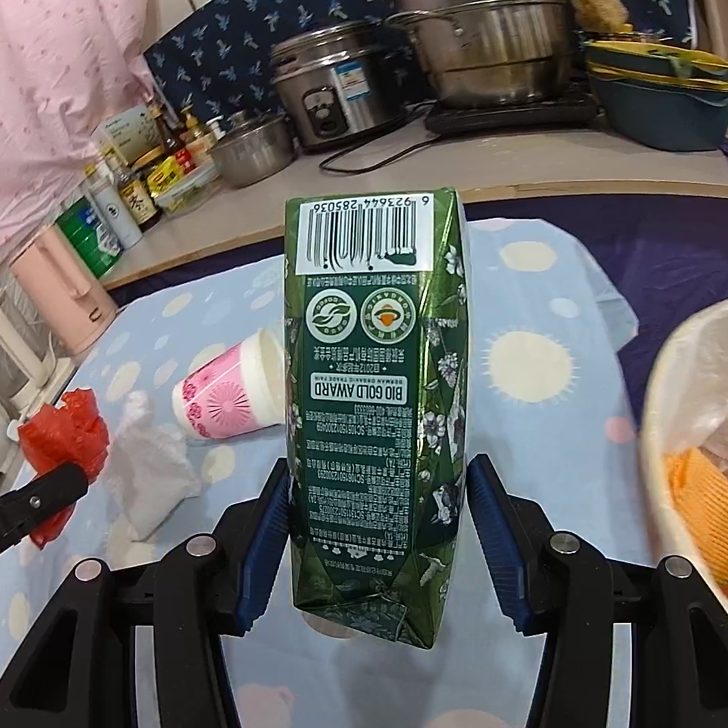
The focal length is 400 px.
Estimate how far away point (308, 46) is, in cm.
56.5
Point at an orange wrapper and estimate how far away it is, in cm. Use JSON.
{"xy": [706, 510], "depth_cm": 23.9}
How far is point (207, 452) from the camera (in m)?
0.30
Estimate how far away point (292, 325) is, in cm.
9.3
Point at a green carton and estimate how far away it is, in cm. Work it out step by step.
Position in the image: (376, 387)
Endpoints: (289, 421), (464, 417)
Size in the image = √((464 - 289)² + (421 - 417)²) = 175 px
Physical size ≈ 4.2 cm
Depth = focal length · physical size / size in the image = 400 · 4.2 / 175 = 9.6 cm
